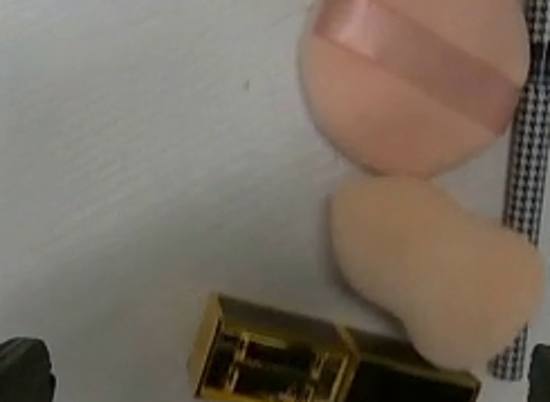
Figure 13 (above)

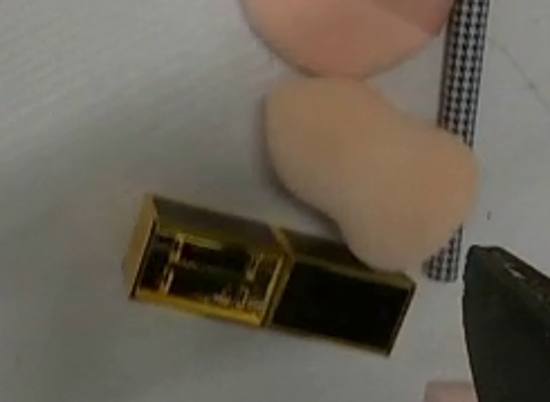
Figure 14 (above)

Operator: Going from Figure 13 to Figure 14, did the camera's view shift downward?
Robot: yes
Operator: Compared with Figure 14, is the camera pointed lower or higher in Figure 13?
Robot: higher
